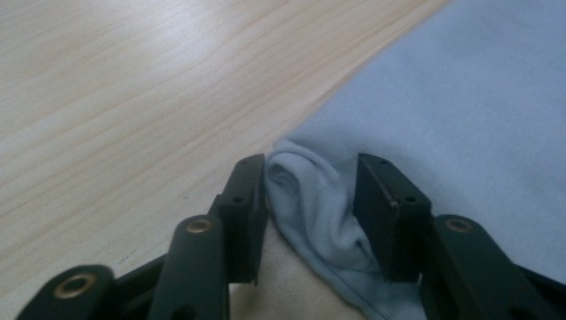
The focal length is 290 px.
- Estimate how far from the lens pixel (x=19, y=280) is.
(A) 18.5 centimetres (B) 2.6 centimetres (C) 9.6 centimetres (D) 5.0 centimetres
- C
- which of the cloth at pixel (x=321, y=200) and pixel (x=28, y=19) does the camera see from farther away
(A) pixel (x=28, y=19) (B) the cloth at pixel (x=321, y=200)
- A
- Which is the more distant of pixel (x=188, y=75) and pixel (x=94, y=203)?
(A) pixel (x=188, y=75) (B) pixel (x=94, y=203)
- A
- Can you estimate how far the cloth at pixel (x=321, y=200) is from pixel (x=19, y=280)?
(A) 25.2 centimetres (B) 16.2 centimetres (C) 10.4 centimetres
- C
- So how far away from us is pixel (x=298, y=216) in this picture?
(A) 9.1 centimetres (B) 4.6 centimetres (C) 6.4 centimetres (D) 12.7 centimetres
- A
